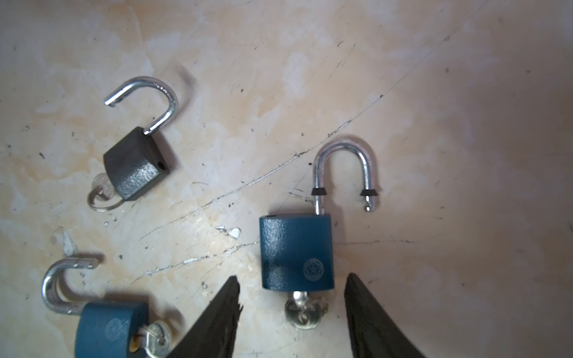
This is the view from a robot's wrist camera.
Please compute the straight-line distance between the round embossed logo at <313, 270> and the blue padlock at <114, 331>. Report lengths in mm. Use a full sentence.
distance from the round embossed logo at <313, 270> to the blue padlock at <114, 331> is roughly 117 mm
Width across the round embossed logo at <313, 270>, please. Report lengths in mm. Use a full sentence.
The real width of the round embossed logo at <313, 270> is roughly 10 mm.
